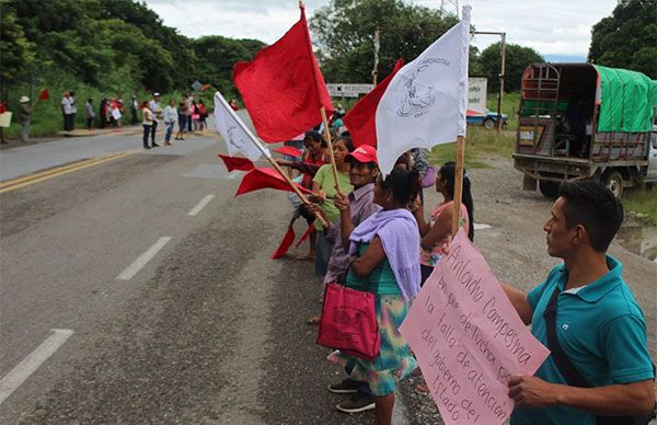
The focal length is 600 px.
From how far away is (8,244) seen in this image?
7.94 m

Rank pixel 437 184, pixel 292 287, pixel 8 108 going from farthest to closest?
pixel 8 108 > pixel 292 287 > pixel 437 184

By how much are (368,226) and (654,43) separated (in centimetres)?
5968

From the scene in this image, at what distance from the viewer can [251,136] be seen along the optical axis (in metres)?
4.38

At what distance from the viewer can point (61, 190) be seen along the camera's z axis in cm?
1216

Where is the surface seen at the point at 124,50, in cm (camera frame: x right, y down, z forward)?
(-1860, -1471, 5491)

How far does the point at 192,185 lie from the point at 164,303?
788cm

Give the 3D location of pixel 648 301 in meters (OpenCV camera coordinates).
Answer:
(3.75, 1.04, 7.06)

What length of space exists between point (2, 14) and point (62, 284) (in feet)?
63.4

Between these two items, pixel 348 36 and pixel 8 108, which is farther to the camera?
pixel 348 36

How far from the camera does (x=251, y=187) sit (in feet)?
15.2

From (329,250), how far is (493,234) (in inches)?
209

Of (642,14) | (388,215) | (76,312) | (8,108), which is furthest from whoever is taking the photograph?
(642,14)

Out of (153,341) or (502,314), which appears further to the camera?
(153,341)

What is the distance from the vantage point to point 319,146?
6.81m

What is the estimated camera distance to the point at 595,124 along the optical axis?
12.7m

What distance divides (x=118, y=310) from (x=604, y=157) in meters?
11.1

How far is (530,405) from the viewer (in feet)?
6.59

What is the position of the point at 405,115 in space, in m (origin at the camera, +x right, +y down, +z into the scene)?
(0.42, -0.53, 3.31)

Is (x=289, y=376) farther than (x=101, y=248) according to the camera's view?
No

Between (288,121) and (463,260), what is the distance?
8.05ft

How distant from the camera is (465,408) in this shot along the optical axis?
7.50ft

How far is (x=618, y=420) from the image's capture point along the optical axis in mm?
2070
